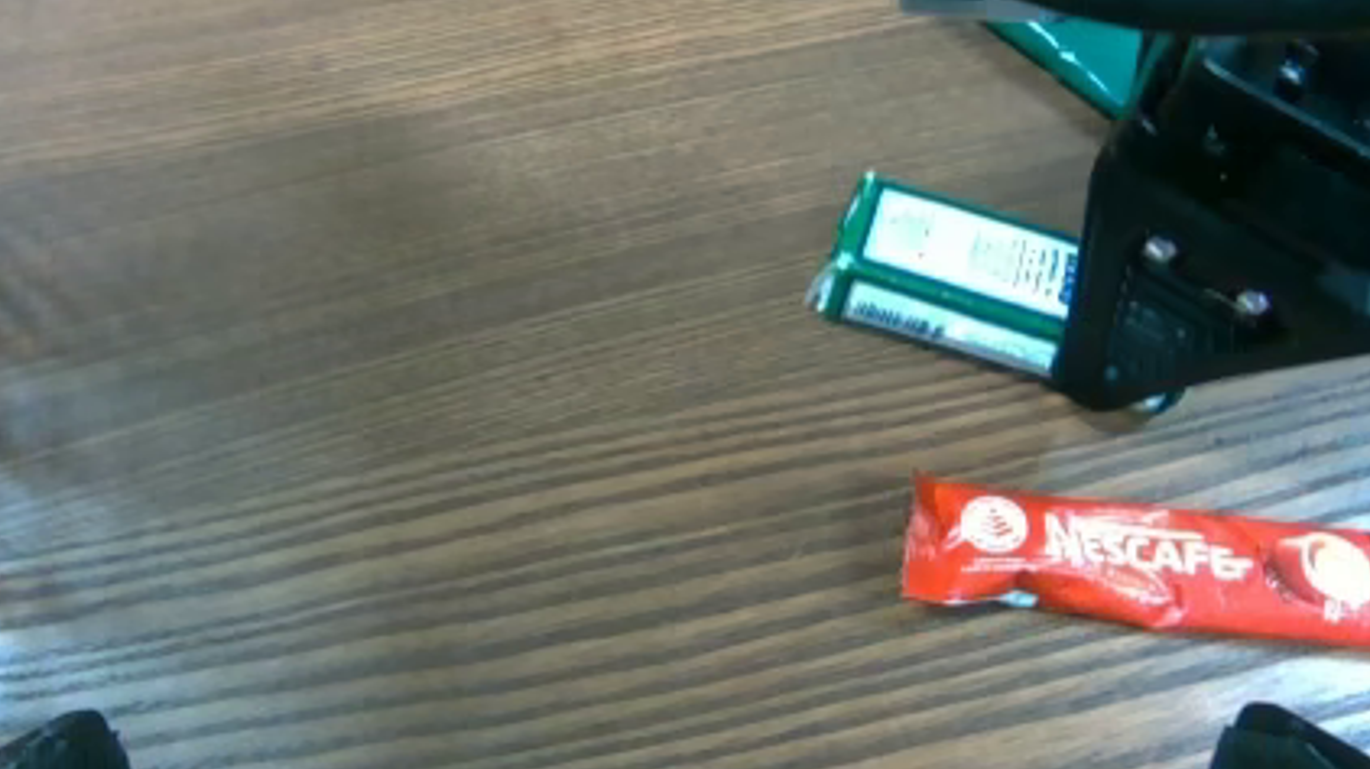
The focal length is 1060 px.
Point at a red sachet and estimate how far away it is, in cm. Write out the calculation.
Pixel: (1141, 566)
Edges: (1234, 633), (1246, 520)
Size in the image = √((1246 - 1234)² + (633 - 520)²) = 114 px
Real size ≈ 2.7 cm
Distance from the camera = focal length × real size / size in the image = 1060 × 2.7 / 114 = 25.1 cm
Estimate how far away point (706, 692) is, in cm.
23.8
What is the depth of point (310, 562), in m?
0.250
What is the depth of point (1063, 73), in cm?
32.8
